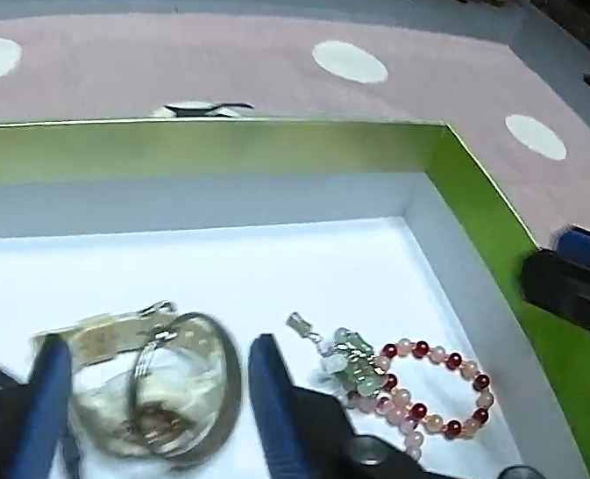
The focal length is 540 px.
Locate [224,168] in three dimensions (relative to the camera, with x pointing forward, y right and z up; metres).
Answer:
(0.259, -0.034, 0.035)

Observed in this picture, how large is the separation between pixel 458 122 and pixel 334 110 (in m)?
0.12

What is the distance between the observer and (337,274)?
0.956 feet

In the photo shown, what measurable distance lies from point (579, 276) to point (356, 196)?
0.534ft

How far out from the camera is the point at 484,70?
1.817 feet

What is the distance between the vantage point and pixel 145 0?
147.0 cm

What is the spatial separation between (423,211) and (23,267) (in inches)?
8.85

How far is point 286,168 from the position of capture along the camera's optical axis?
0.895 feet

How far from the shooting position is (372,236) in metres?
0.32

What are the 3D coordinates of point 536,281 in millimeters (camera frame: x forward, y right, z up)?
(172, 84, -15)

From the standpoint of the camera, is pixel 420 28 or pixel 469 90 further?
pixel 420 28

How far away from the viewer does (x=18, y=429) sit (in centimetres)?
7.8

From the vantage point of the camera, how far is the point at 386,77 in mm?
474

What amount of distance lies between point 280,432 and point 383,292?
0.20 metres

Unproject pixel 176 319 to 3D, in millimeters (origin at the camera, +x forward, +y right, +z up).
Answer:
(215, -48, -33)

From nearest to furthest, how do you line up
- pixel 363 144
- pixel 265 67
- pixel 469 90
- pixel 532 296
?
1. pixel 532 296
2. pixel 363 144
3. pixel 265 67
4. pixel 469 90

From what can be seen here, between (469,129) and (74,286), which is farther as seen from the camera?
(469,129)

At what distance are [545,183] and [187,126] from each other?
1.078 feet

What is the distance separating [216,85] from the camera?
39.4cm

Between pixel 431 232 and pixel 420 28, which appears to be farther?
pixel 420 28

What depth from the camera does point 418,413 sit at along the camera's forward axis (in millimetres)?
240

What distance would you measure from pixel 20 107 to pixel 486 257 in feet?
1.00

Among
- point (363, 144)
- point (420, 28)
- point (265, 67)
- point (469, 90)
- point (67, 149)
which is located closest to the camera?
point (67, 149)
